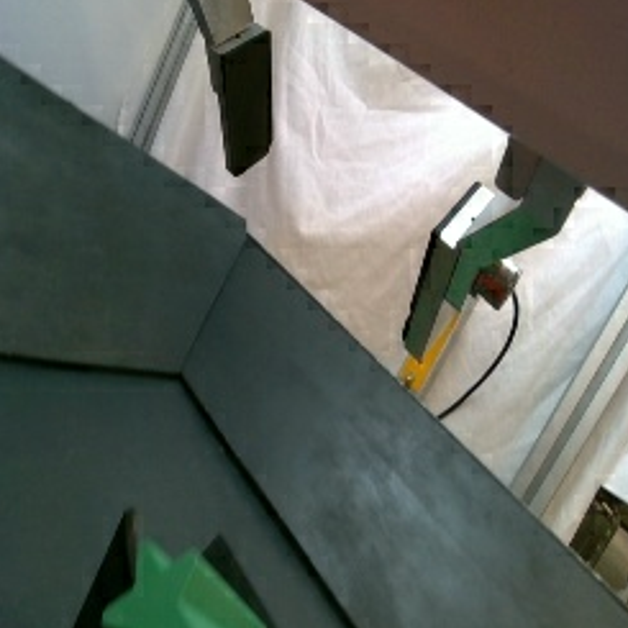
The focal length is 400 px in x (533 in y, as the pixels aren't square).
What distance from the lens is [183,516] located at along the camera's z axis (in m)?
0.34

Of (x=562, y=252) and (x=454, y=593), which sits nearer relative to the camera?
(x=454, y=593)

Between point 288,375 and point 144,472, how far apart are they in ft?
0.66

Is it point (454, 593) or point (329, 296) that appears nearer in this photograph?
point (454, 593)

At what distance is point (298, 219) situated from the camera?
69.9 centimetres

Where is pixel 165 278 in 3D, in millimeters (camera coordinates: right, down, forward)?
(-186, -34, 496)

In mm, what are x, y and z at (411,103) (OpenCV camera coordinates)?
(163, -264, 675)

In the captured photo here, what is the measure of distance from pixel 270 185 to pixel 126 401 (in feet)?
1.41

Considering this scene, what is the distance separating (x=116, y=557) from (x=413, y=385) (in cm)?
43.4

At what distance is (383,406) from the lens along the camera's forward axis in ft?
1.62

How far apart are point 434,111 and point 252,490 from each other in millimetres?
517

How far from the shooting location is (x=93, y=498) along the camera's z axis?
0.972 feet

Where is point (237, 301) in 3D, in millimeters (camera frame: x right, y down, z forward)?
(-110, -14, 572)

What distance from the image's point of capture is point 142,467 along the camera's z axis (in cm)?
35.4

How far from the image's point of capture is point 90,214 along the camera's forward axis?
0.41 m

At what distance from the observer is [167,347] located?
49.0 centimetres

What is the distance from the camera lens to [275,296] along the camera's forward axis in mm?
580

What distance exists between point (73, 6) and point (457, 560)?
101.9cm

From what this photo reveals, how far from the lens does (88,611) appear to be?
0.21m

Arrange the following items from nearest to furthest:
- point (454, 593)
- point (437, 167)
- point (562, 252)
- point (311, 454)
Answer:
1. point (454, 593)
2. point (311, 454)
3. point (562, 252)
4. point (437, 167)

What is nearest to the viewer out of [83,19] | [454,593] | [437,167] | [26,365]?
[26,365]

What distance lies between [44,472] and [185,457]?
0.14m

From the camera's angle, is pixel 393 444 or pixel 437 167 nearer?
pixel 393 444
